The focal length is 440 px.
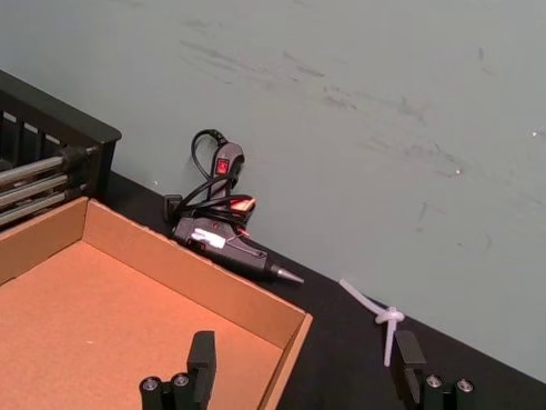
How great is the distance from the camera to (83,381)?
0.836 ft

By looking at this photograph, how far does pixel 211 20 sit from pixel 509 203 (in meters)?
0.302

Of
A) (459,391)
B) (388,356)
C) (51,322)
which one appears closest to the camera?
(459,391)

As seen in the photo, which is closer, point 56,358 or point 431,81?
point 56,358

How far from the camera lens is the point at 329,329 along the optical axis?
0.368 meters

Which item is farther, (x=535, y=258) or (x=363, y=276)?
(x=363, y=276)

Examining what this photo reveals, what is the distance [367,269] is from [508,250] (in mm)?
125

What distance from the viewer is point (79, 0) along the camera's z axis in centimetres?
43.3

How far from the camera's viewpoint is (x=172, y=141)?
0.445 m

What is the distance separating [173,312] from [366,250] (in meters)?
0.187

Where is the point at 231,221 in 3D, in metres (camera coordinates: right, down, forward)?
(-0.037, 0.015, 0.390)

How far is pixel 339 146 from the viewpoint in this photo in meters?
0.387

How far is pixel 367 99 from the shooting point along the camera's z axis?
0.365 metres

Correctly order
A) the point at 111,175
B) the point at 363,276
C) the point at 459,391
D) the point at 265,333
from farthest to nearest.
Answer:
the point at 111,175 → the point at 363,276 → the point at 265,333 → the point at 459,391

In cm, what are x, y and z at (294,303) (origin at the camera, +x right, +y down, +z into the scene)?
(1.9, 8.7, 38.5)

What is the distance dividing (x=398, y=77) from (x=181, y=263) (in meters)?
0.228

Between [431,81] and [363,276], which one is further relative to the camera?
[363,276]

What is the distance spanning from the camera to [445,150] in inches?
14.10

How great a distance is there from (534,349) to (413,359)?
0.305 meters

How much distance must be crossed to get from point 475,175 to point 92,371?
31.7cm

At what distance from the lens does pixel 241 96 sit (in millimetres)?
403

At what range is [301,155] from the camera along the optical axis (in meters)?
0.401

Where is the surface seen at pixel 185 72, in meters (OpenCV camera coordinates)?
(-0.082, -0.124, 0.416)
